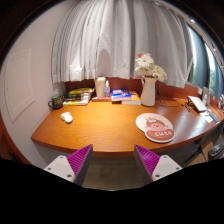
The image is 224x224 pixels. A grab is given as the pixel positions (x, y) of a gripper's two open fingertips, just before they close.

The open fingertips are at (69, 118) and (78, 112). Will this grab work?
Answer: No

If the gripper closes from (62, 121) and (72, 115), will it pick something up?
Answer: Yes

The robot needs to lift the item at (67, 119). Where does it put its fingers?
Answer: [[62, 120], [72, 116]]

